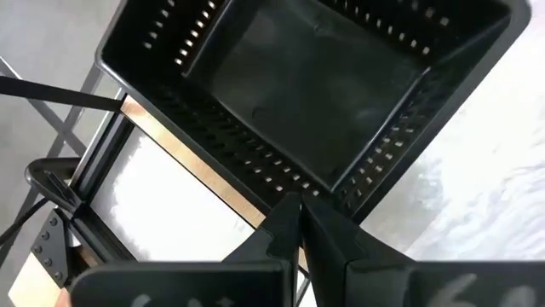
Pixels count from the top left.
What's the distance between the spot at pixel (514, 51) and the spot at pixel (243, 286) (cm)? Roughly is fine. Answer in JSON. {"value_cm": 23}
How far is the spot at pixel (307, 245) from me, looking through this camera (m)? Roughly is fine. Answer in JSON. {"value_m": 0.09}
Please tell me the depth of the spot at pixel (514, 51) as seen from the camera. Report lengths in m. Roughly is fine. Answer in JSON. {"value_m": 0.18}
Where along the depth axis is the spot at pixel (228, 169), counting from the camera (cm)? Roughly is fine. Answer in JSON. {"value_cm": 14}
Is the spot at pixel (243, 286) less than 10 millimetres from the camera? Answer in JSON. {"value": false}
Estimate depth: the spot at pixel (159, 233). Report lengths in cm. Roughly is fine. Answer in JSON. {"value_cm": 26}
